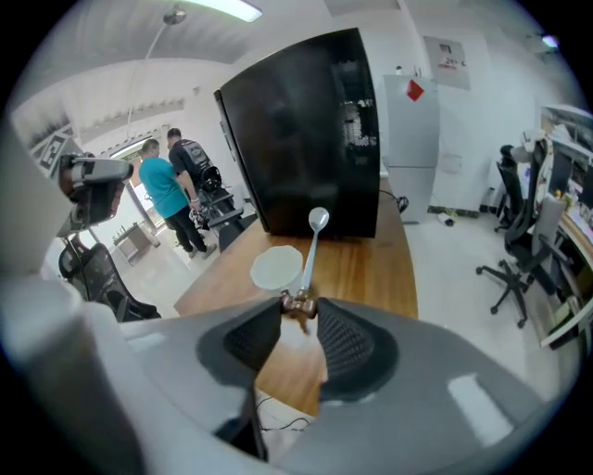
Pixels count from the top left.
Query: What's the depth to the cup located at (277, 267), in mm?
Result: That's 262 mm.
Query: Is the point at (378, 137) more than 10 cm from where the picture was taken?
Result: yes
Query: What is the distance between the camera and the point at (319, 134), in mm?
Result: Depth: 240 mm.
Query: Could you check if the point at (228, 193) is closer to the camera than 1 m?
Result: no
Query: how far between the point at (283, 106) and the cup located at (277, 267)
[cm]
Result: About 32.5 cm.
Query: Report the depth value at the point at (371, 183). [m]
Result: About 0.260 m from the camera.
